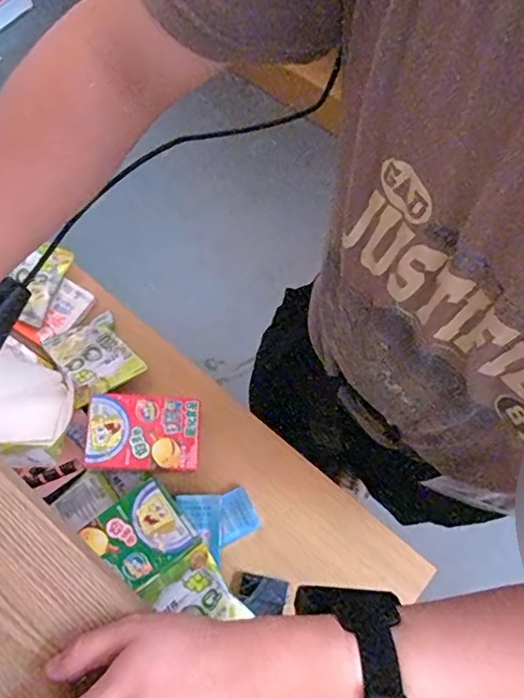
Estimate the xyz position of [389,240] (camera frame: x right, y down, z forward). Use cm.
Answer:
(7.5, -6.4, 32.7)

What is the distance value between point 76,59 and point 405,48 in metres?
0.217

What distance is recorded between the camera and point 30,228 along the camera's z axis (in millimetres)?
386

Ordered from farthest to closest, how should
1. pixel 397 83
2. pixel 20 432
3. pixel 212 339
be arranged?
pixel 212 339, pixel 20 432, pixel 397 83

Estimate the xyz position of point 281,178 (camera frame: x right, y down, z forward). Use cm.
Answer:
(5.6, -49.8, 161.9)

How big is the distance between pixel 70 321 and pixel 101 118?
0.456 meters

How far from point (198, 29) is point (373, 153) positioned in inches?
4.93

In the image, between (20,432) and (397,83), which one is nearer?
(397,83)

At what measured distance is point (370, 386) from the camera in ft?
1.402

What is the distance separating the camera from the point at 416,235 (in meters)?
0.304

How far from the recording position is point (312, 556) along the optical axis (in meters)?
0.684

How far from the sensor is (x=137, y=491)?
64.0 cm

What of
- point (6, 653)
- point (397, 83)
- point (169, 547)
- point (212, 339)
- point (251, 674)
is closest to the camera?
point (397, 83)

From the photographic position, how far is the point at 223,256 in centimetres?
159.5

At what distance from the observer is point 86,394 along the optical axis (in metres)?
0.730

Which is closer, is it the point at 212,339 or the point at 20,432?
the point at 20,432

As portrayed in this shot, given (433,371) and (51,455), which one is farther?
(51,455)

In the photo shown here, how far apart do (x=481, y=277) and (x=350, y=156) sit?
107mm

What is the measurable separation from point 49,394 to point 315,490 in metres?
0.377

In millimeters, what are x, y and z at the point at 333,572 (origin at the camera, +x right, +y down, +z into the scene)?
(87, 270, 672)

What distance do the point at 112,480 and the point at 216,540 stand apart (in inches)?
6.00

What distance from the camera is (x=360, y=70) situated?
29.1 cm

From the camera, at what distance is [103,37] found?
353mm
